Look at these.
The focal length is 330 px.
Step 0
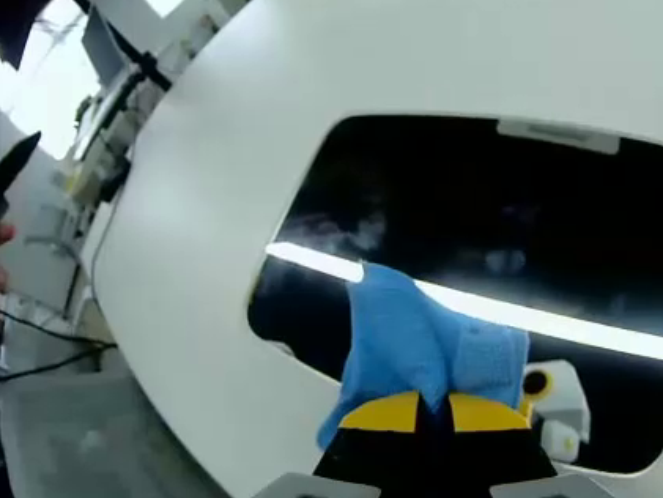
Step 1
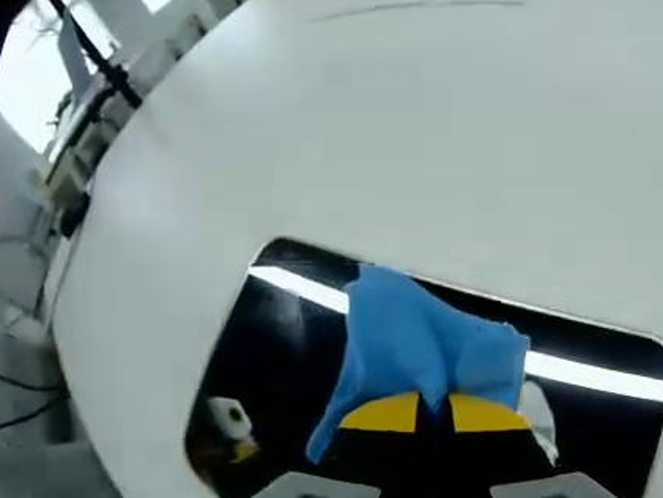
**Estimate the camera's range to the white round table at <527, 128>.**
16.3 cm

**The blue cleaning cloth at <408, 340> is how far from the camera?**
11.4 cm

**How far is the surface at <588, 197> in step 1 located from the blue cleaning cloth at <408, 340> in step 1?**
11.6 cm

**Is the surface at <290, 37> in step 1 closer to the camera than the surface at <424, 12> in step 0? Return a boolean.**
False

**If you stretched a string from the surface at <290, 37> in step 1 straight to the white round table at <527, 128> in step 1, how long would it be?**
35.8 cm

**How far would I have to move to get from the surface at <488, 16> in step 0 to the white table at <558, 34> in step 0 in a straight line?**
6.7 cm

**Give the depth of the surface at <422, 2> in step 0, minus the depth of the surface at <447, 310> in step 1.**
14.7 cm

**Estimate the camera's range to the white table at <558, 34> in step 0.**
16.3 cm

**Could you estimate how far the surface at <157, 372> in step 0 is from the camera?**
24.8 cm

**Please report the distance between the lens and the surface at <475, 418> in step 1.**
8.1 cm

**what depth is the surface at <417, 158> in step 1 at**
18.7 cm

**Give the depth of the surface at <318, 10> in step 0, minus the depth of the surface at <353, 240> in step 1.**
21.1 cm

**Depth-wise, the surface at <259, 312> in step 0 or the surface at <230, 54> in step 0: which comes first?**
The surface at <259, 312> in step 0

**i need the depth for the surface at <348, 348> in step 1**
13.0 cm

